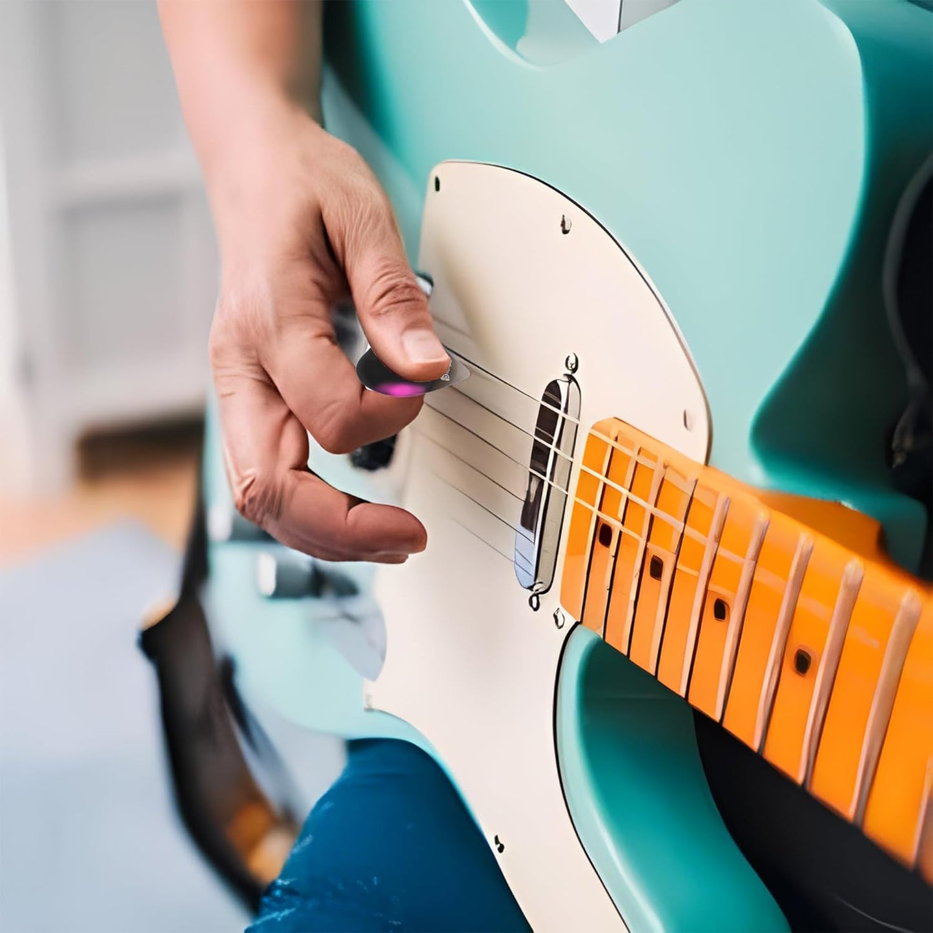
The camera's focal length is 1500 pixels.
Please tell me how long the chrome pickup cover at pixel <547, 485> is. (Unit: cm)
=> about 7.6 cm
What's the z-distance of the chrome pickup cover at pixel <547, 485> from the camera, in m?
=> about 0.524 m
